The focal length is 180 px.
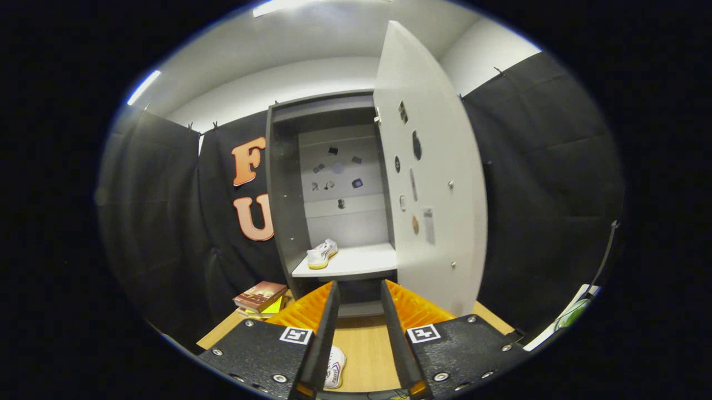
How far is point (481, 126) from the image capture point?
2.740 feet

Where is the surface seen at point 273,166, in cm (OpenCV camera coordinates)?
(-27.0, -14.5, 50.7)

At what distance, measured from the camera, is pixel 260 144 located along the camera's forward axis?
0.882 m

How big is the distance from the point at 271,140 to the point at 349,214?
0.468 m

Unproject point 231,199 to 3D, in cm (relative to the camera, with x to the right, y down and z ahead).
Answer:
(-78.2, -5.6, 90.1)

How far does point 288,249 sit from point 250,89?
4.848ft

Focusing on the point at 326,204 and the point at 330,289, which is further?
the point at 326,204

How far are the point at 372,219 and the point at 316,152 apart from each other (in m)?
0.433

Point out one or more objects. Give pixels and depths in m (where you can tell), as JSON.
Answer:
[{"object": "shoe cabinet door", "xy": [431, 184]}, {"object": "shelf", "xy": [356, 261], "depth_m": 0.591}]

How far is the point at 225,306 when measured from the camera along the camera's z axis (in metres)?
0.752

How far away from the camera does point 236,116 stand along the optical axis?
96.2cm

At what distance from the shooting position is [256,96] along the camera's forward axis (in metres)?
0.962

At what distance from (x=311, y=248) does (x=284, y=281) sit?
45.6cm

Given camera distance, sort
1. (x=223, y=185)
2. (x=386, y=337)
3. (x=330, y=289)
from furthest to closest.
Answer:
(x=223, y=185) > (x=386, y=337) > (x=330, y=289)

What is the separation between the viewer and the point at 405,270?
42.5 centimetres

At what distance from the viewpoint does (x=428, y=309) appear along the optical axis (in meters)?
0.095

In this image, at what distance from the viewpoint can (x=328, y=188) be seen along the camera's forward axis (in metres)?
0.784
